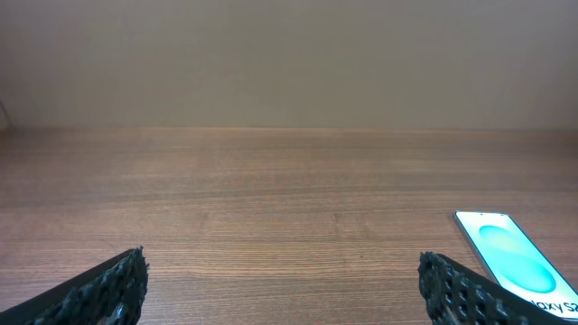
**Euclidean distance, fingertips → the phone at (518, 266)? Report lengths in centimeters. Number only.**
33.3

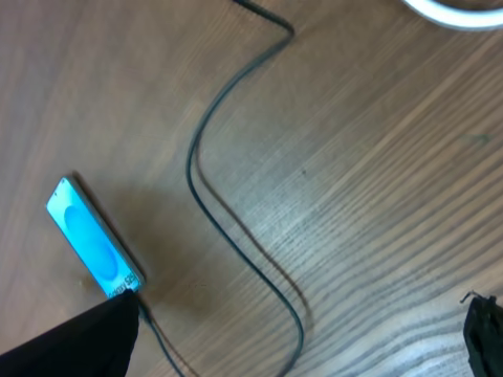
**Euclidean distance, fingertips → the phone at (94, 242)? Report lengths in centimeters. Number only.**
35.5

